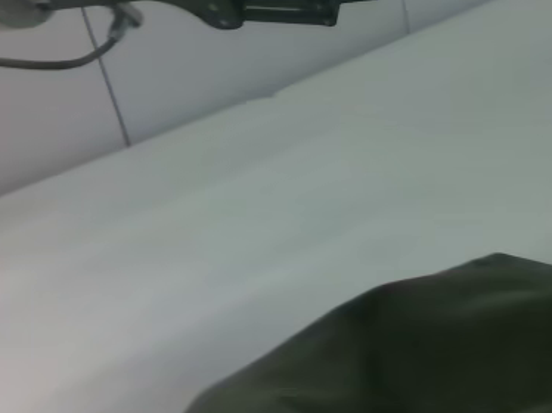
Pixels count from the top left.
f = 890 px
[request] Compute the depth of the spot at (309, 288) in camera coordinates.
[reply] About 53.8cm.
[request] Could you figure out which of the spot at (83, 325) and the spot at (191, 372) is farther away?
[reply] The spot at (83, 325).
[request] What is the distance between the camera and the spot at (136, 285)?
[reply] About 61.2cm.
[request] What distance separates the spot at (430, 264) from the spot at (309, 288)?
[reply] About 7.4cm.
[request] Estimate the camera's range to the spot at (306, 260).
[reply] About 57.7cm.
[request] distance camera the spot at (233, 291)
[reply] About 56.2cm.
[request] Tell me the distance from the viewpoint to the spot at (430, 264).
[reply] About 52.5cm.
